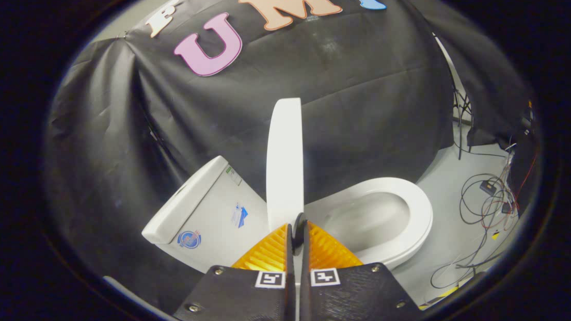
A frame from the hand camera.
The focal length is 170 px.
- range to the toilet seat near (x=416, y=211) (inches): 11.9
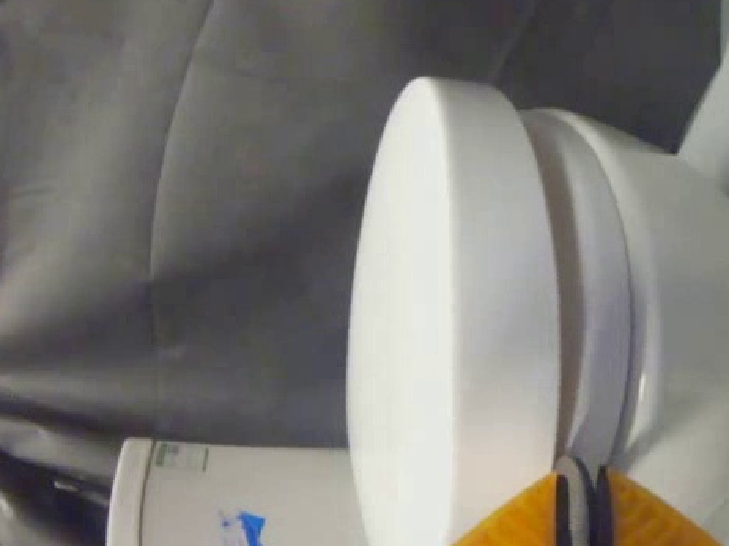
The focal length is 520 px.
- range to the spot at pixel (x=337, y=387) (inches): 33.3
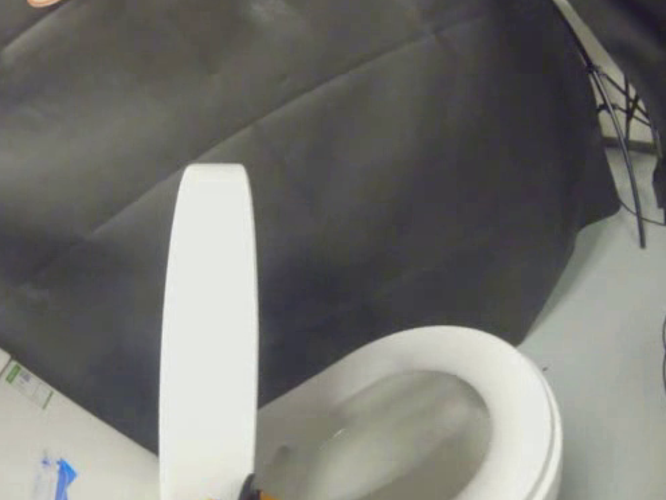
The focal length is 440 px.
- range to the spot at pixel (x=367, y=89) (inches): 26.0
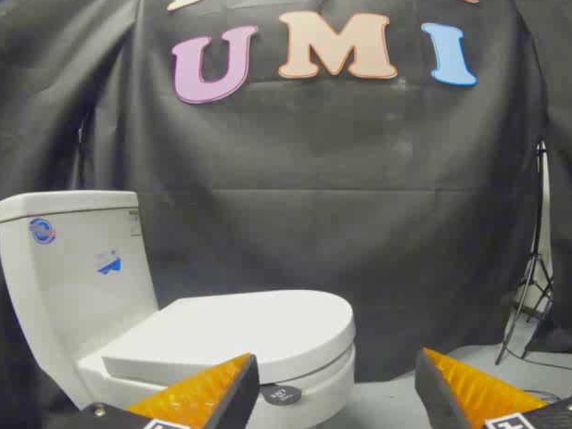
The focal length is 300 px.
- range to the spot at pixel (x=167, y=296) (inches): 36.1
